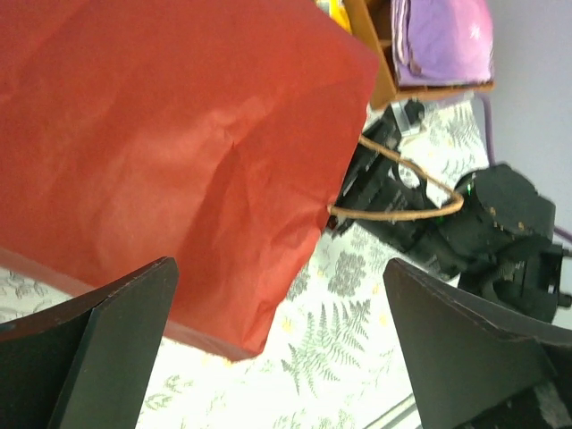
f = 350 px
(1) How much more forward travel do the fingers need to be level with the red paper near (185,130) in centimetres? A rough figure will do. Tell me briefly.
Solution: Looks like 11 cm.
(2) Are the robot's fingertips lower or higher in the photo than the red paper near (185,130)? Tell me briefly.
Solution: The robot's fingertips are lower in the photo.
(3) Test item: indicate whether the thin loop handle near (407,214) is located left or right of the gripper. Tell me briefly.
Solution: Confirmed: right.
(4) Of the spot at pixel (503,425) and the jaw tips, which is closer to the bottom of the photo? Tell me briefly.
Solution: The spot at pixel (503,425) is nearer the bottom of the photo than the jaw tips.
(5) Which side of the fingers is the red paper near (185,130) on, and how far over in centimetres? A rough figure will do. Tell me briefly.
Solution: 6 cm left or so.
